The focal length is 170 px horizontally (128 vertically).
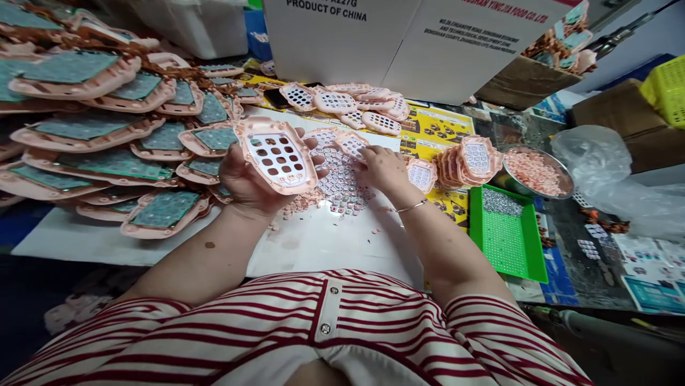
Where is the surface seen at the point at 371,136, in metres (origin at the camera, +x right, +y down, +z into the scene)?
(0.063, -0.191, 0.442)

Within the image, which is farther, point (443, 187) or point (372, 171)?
point (443, 187)

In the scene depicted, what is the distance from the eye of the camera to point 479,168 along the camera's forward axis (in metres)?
0.35

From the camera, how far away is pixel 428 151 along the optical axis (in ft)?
1.53

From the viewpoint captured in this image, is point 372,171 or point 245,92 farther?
point 245,92

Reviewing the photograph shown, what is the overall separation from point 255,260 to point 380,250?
21.4cm

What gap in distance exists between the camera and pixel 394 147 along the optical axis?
1.443 ft

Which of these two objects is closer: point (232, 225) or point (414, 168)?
point (232, 225)

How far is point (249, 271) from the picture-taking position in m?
0.27

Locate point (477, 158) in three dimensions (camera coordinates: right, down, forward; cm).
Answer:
(26.3, -9.2, 34.9)

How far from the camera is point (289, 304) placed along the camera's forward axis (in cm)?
18.4

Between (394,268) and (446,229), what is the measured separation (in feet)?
0.48

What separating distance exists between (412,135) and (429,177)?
187 millimetres

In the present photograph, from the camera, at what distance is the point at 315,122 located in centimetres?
41.0

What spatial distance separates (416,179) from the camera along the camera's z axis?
1.229ft

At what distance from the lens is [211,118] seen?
11.03 inches

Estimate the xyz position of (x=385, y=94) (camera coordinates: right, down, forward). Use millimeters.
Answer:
(96, -326, 430)

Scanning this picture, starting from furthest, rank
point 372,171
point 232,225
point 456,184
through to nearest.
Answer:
point 456,184 > point 372,171 > point 232,225

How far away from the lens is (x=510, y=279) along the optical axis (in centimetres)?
36.3

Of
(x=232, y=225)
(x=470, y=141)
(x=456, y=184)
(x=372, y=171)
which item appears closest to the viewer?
(x=232, y=225)

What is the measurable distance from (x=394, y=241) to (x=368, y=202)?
0.11 m

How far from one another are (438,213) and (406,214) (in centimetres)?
4.6

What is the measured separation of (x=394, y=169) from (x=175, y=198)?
1.108 ft
